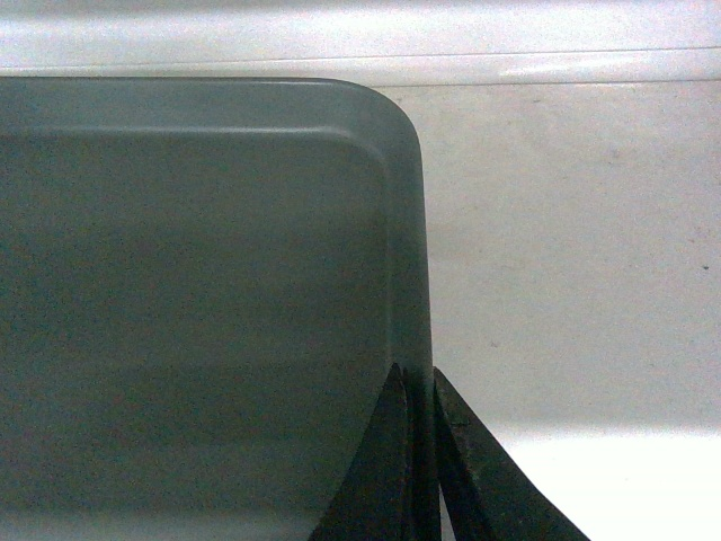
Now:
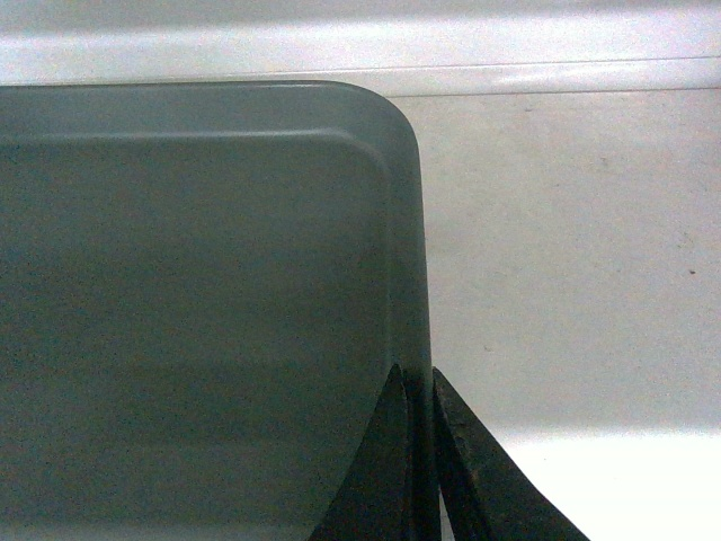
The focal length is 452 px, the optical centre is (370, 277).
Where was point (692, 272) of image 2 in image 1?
[705, 267]
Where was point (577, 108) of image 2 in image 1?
[586, 99]
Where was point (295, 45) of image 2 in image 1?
[299, 33]
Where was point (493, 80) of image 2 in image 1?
[501, 70]
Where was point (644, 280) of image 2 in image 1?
[655, 275]
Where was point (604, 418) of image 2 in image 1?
[613, 417]
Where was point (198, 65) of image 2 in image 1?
[200, 54]
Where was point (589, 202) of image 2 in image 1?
[599, 195]
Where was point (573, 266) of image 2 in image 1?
[582, 261]
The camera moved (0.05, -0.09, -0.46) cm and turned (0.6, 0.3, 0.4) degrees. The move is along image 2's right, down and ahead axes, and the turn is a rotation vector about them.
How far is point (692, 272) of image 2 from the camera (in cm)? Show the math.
In image 1: (705, 267)
Lens distortion: small
Corrected for the turn = (705, 267) rotated by (-0.6, -0.3, -0.4) degrees = (701, 269)
Shift in x = 701 - 692 = 9 px, too small to triangulate
Depth by eye: about 21.0 cm
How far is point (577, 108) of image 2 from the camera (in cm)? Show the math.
In image 1: (586, 99)
Lens distortion: small
Corrected for the turn = (586, 99) rotated by (-0.6, -0.3, -0.4) degrees = (581, 103)
Shift in y = 103 - 108 = -5 px, too small to triangulate
Depth by eye: about 27.8 cm
